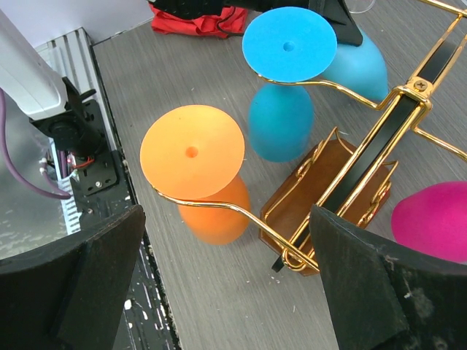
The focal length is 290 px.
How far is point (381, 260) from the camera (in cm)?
7.9
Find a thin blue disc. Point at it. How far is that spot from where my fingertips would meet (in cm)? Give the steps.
Where the fingertips would meet: pixel (225, 212), depth ≈ 14.9 cm
Thin blue disc: pixel (289, 41), depth ≈ 23.4 cm
Ahead = object depth − fingertip depth = 23.4 − 14.9 = 8.5 cm
Right of the fingertips ≈ 5.1 cm
Down from the fingertips ≈ -13.0 cm
Straight-line distance = √(ahead² + right² + down²) = √(8.5² + 5.1² + (-13.0)²) = 16.3 cm
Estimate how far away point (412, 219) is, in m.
0.29
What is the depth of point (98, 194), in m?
0.52
